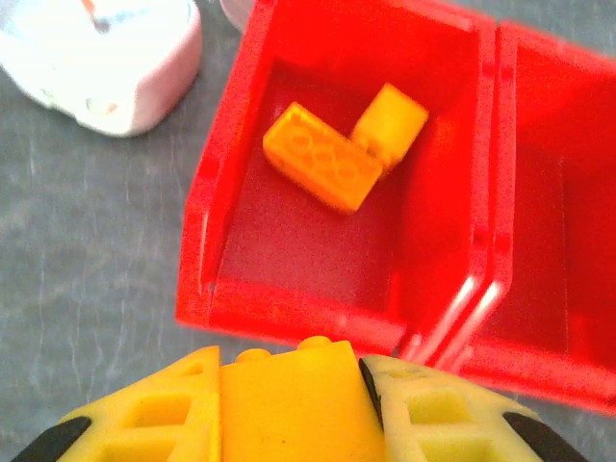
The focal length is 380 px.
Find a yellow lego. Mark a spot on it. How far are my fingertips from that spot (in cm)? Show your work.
Where the fingertips would meet: at (308, 372), depth ≈ 9.4 cm
Yellow lego: at (302, 146), depth ≈ 21.3 cm
Ahead = object depth - fingertip depth = 21.3 - 9.4 = 11.9 cm
Right of the fingertips ≈ -0.1 cm
Down from the fingertips ≈ -8.3 cm
Total distance = √(ahead² + right² + down²) = √(11.9² + (-0.1)² + (-8.3)²) = 14.5 cm
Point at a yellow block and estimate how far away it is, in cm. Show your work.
Pixel: (295, 406)
Edges: (221, 399), (370, 399)
Size in the image = 370 - 221 = 149 px
Real size ≈ 2.8 cm
Depth = focal length · real size / size in the image = 380 · 2.8 / 149 = 7.1 cm
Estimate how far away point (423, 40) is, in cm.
20.4
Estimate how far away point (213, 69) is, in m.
0.24
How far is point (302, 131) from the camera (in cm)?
21.5
